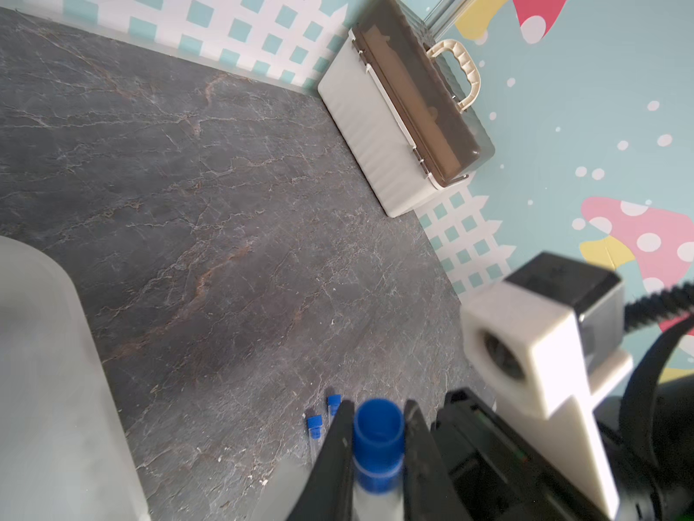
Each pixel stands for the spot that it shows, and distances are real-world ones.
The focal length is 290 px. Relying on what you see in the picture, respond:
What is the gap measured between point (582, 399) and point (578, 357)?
1.5 centimetres

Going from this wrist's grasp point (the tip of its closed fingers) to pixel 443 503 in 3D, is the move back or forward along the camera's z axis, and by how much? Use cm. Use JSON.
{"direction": "back", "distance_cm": 3.8}

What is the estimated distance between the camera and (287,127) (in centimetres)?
50.9

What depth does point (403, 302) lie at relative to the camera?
52.7 centimetres

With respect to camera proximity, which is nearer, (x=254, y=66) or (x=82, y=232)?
(x=82, y=232)

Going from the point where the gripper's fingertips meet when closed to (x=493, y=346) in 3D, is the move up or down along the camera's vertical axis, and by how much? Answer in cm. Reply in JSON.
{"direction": "up", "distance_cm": 2.1}

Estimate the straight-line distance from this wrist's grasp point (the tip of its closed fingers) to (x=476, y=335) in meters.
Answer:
0.044

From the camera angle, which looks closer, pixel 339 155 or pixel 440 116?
pixel 440 116

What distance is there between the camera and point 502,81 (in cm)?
55.9

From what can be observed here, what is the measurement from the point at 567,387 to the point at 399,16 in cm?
58.8

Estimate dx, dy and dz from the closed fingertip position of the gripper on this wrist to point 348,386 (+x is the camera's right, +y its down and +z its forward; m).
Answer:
(-0.005, 0.103, 0.285)

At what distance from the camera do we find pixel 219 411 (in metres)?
0.284

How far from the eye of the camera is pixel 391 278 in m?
0.531

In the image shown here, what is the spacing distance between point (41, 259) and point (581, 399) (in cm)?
28.7

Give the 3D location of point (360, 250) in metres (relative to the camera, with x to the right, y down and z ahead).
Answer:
(0.027, -0.018, 0.507)

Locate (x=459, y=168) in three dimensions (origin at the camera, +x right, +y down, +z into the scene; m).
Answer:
(0.202, -0.154, 0.497)

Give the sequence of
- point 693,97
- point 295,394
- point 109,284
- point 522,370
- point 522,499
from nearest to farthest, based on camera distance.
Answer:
point 522,370 < point 522,499 < point 109,284 < point 295,394 < point 693,97

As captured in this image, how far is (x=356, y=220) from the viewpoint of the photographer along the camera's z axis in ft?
1.741

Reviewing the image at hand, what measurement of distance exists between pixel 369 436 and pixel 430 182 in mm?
487

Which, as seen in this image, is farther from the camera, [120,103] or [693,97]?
[693,97]

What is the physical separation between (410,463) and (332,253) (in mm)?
396

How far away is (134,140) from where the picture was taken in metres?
0.333

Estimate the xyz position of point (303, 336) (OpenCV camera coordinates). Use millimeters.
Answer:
(-51, 87, 369)

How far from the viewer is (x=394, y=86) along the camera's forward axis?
517 millimetres

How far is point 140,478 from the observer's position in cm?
23.6

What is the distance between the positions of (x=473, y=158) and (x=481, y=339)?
450 mm

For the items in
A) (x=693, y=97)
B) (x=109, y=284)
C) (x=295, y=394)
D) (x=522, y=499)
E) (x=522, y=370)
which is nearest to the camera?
(x=522, y=370)
